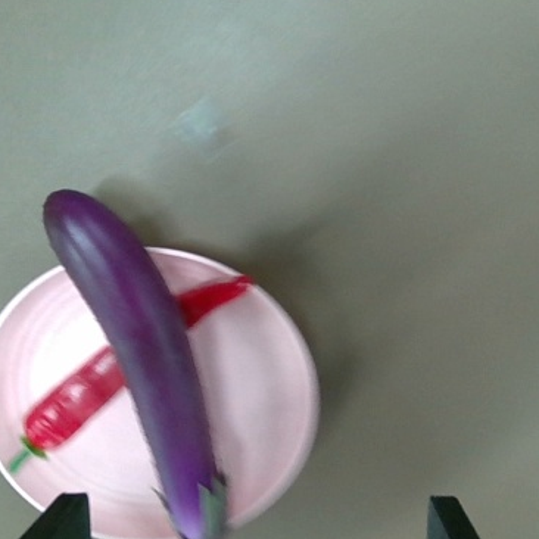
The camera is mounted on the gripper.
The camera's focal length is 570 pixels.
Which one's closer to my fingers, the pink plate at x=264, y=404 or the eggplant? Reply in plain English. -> I'd say the eggplant.
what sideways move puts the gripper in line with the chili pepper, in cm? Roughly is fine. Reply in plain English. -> For the chili pepper: 11cm to the left.
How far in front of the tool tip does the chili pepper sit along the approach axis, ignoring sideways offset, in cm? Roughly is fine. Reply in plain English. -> Estimated 16cm.
